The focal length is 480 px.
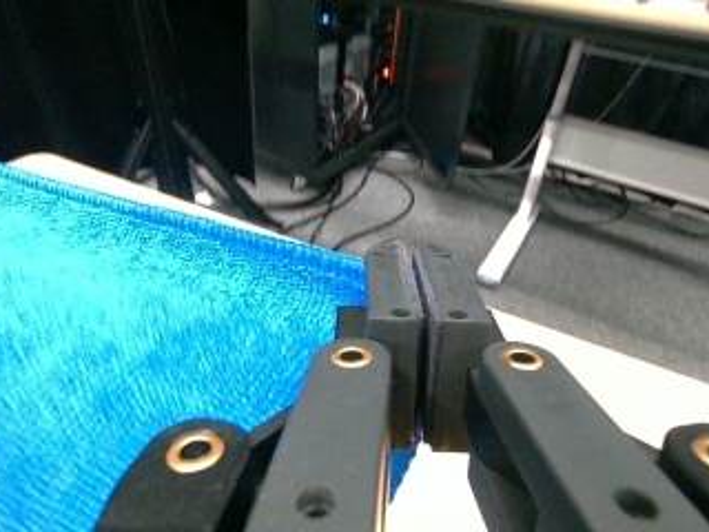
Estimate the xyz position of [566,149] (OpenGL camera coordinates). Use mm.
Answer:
(631, 347, -1410)

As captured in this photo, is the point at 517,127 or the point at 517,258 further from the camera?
the point at 517,127

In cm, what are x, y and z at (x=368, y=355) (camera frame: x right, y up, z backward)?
(0.2, -1.3, -7.2)

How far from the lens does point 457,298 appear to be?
0.281 ft

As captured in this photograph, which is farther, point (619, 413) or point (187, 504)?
point (619, 413)

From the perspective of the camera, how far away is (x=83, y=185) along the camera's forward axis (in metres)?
0.53

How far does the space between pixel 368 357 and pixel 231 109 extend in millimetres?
1413

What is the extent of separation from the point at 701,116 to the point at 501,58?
674mm

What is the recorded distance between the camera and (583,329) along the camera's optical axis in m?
1.25

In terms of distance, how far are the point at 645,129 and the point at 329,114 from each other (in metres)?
1.08

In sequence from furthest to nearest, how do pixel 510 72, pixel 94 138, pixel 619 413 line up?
pixel 510 72, pixel 94 138, pixel 619 413

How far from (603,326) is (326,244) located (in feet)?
2.67

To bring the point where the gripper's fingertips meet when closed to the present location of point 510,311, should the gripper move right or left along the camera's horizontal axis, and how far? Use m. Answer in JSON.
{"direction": "right", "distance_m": 0.411}

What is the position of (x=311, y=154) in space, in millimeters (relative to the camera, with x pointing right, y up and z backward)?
(-137, 361, -1555)

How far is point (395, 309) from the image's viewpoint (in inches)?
3.26

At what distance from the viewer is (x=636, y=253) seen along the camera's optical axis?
1.50 meters

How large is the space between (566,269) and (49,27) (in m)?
1.50

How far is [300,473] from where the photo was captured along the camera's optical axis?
0.170 feet

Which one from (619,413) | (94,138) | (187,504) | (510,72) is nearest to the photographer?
(187,504)

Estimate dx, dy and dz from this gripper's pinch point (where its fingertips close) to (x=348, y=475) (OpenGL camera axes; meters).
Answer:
(-0.013, -0.016, 0.060)

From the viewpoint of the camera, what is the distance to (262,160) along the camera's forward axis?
1.66 meters

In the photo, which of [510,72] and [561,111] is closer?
[561,111]

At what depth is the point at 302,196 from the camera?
168.5 centimetres

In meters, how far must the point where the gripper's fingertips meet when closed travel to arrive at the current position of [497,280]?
1.28

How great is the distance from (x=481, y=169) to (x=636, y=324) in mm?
832

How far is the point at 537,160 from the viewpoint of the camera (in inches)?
56.17

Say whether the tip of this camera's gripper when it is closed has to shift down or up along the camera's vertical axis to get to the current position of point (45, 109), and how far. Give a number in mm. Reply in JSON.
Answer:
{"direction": "up", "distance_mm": 388}
